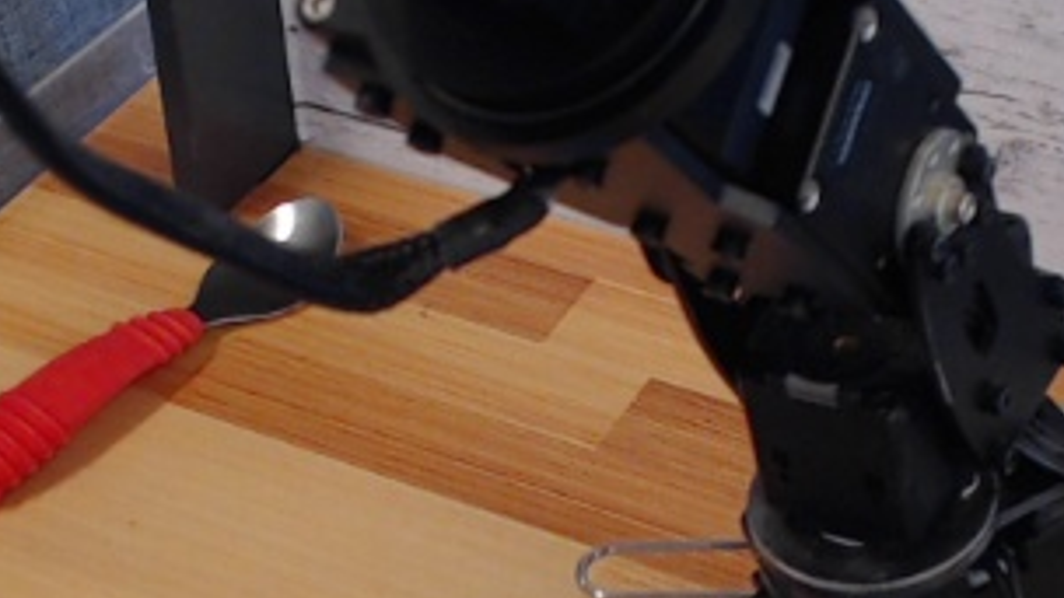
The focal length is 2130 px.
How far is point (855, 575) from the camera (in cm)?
32.7
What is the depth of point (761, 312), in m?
0.321
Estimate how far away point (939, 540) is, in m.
0.328
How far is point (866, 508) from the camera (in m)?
0.324
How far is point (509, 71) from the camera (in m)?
0.224
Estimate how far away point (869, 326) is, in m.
0.314
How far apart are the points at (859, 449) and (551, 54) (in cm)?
10.9
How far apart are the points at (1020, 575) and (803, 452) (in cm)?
4.7
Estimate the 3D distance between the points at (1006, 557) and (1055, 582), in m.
0.014
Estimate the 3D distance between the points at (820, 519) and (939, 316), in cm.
5.3
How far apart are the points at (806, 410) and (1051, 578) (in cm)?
6.0
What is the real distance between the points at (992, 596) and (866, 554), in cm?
2.8
